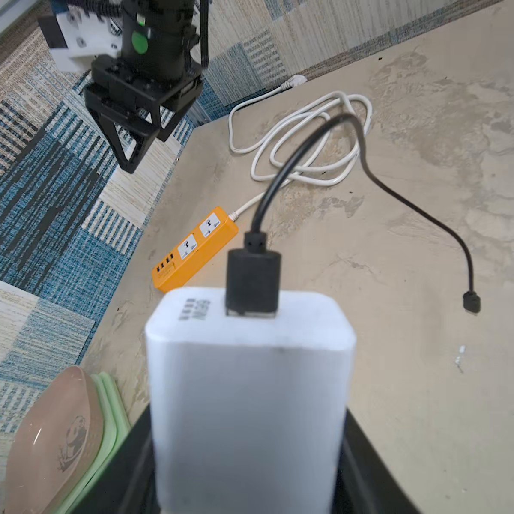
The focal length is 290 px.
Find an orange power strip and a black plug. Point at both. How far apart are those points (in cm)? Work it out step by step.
Orange power strip: pixel (214, 232), depth ≈ 45.1 cm
Black plug: pixel (471, 297), depth ≈ 25.2 cm
Difference across the image ≈ 25.7 cm
Depth difference = 45.1 - 25.2 = 19.9 cm
Total distance = √(difference across the image² + depth difference²) = √(25.7² + 19.9²) = 32.5 cm
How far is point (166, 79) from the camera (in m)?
0.26
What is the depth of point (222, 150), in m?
0.63
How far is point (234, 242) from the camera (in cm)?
45.3
